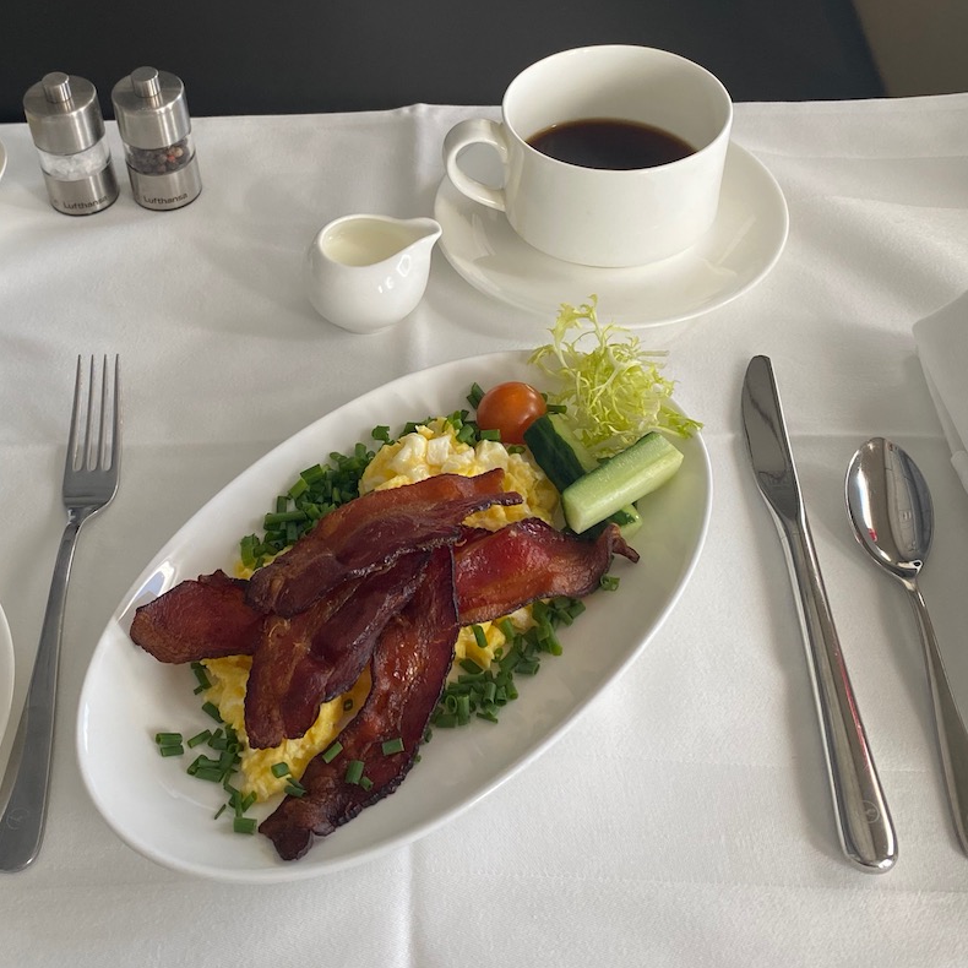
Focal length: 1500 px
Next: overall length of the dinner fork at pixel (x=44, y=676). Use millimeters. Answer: I'd guess 173 mm.
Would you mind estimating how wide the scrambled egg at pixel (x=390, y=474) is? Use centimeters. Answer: 8.8 cm, roughly.
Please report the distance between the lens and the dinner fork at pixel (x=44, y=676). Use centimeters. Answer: It's about 47.9 cm away.
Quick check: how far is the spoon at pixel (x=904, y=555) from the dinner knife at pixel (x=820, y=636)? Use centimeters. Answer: About 4.5 cm apart.
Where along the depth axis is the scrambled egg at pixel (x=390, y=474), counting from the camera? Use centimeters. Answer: I'd say 50.5 cm.
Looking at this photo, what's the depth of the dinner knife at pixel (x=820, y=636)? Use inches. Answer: 19.2 in or so.
